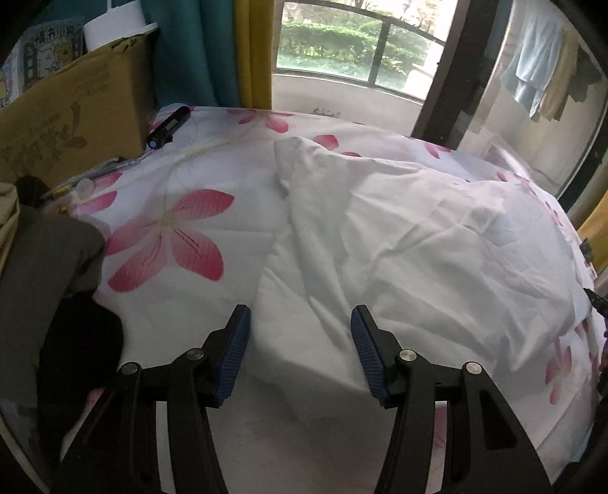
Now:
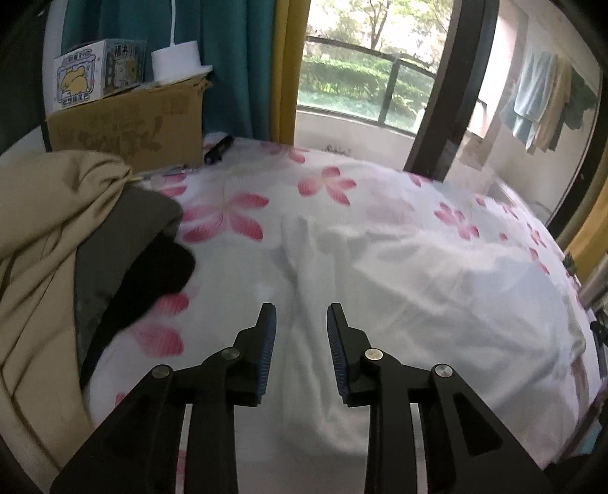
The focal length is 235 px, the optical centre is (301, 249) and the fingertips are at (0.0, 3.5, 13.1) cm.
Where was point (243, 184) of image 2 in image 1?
[198, 174]
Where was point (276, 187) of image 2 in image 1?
[245, 174]
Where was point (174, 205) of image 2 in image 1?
[92, 235]
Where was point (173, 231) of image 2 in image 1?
[91, 278]
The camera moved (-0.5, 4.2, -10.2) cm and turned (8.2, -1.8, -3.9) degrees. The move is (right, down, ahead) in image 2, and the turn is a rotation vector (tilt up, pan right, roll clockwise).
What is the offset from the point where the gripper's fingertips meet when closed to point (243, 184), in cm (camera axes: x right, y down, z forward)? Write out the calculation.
Same point in image 1: (198, 174)
Lens distortion: too large to triangulate
Estimated depth: about 29.7 cm
Right of the camera: about -7.7 cm
Down from the camera: about -8.6 cm
From the fingertips = (right, down, depth) - fingertips = (-7.7, -8.6, 29.7) - (0.0, 3.5, 13.1) = (-7.7, -12.1, 16.6) cm
Would closing now pinch that exact spot? no
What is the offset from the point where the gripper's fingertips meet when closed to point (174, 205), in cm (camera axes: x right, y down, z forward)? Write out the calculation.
Same point in image 1: (92, 235)
Lens distortion: too large to triangulate
Estimated depth: about 20.5 cm
Right of the camera: about -12.6 cm
Down from the camera: about -4.3 cm
From the fingertips = (right, down, depth) - fingertips = (-12.6, -4.3, 20.5) - (0.0, 3.5, 13.1) = (-12.6, -7.8, 7.4) cm
Would closing now pinch that exact spot? no
